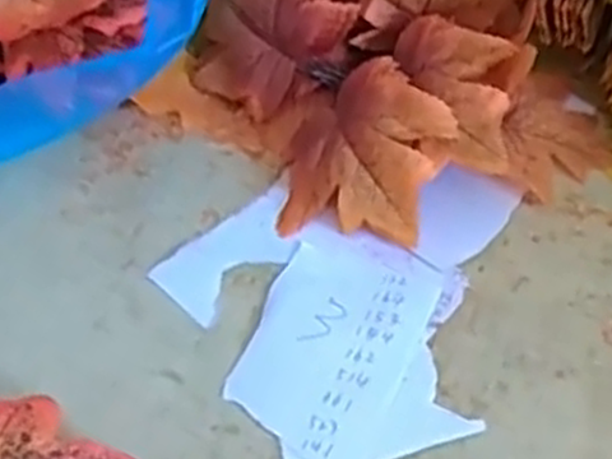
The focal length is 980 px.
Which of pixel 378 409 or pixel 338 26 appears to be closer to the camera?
pixel 378 409

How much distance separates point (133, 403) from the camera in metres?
0.398

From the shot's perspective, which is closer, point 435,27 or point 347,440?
point 347,440

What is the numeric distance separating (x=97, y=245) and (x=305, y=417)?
133 millimetres

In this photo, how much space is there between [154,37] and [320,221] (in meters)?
0.108

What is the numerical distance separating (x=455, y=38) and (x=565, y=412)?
7.00 inches

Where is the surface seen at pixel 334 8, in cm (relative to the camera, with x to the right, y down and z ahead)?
(1.3, -10.5, 46.1)

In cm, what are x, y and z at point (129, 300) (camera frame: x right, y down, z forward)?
(-7.5, 3.0, 43.1)

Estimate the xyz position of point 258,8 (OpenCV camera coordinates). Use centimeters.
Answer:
(-2.3, -10.8, 47.8)

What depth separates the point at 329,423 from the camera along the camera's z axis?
379 mm

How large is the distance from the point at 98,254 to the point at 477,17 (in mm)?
215

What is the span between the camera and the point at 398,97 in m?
0.430

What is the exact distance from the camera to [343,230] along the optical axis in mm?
436

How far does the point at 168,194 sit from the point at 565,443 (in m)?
0.217

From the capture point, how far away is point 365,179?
0.434 meters

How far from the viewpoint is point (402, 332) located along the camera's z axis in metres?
0.405

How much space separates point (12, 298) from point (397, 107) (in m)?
0.183

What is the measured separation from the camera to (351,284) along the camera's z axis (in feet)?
1.380

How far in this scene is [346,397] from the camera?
0.386 metres

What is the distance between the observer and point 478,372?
39.1cm
